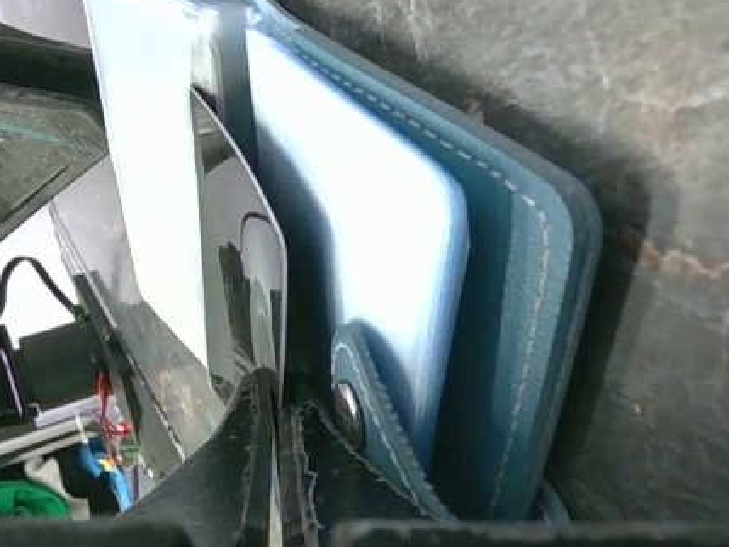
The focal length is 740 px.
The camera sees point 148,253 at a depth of 19.3 cm.
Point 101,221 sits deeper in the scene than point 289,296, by 29.1 cm.
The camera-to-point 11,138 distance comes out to 18.7 cm.
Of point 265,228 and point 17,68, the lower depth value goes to point 265,228.
